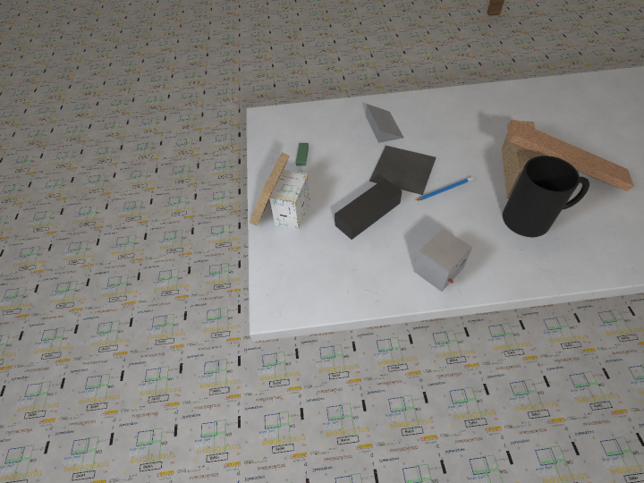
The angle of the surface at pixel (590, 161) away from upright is 69°.
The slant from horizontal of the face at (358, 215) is 0°.
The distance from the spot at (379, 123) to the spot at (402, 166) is 11.1 cm.
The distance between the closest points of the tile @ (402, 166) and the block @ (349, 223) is 1.4 cm.
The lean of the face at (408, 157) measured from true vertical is 90°.
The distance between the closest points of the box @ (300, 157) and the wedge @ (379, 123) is 14.2 cm.
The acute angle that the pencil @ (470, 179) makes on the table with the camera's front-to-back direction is 68°.
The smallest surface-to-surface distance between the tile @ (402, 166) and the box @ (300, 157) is 13.2 cm.
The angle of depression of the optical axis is 54°.
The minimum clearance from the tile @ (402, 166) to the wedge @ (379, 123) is 1.5 cm.
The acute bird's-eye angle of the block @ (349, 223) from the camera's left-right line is 41°.
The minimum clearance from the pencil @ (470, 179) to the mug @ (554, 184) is 7.9 cm.
